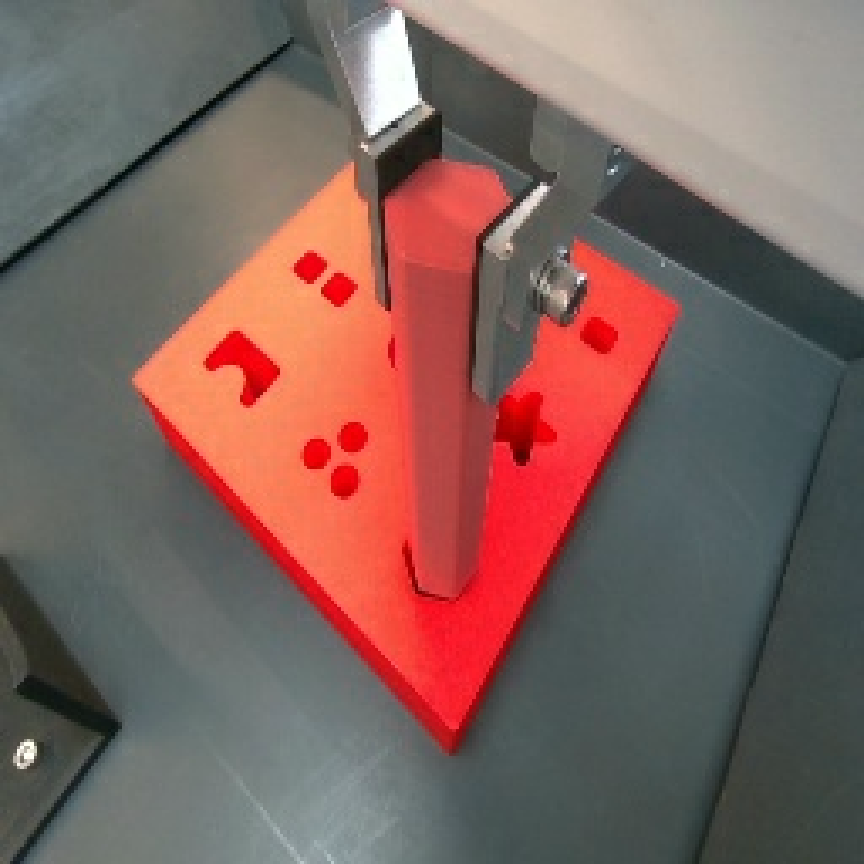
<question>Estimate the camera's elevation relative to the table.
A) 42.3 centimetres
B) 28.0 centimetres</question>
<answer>B</answer>
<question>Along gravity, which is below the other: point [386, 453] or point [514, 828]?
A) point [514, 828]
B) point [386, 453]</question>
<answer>A</answer>
